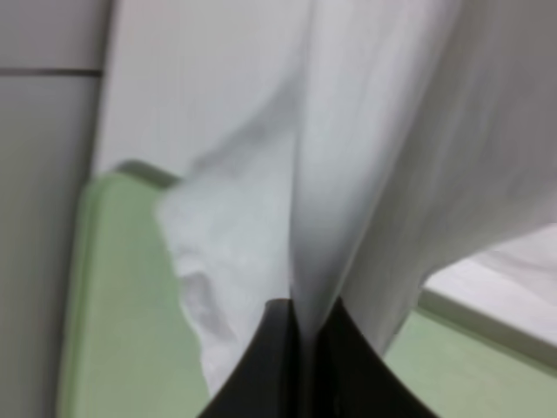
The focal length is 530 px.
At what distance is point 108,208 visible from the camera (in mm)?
399

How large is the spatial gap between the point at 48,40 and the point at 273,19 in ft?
0.504

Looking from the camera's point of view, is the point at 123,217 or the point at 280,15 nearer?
the point at 280,15

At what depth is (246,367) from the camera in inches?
3.14

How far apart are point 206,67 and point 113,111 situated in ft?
0.302

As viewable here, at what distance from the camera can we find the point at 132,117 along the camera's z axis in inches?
14.47

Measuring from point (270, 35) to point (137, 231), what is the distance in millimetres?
176

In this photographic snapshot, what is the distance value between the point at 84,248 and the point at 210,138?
16.3 cm

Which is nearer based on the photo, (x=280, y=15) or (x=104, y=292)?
(x=280, y=15)

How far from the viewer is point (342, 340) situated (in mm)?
88

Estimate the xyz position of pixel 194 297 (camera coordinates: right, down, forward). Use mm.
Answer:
(-56, 62, 358)

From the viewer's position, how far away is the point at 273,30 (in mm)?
292

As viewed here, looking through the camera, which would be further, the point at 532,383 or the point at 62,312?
the point at 62,312

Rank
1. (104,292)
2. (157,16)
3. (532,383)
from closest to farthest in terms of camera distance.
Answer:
(532,383), (157,16), (104,292)

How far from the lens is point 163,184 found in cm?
36.2

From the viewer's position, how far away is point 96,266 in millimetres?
419

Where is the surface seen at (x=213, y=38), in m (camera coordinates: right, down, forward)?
(-0.038, -0.099, 0.316)

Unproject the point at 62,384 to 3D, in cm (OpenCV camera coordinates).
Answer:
(-19.3, 15.9, 47.8)

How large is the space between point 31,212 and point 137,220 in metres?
0.076

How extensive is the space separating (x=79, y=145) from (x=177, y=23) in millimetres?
125

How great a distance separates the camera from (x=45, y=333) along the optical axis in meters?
0.442

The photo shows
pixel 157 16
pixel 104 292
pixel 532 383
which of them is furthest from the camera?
pixel 104 292

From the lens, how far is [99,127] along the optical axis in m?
0.388
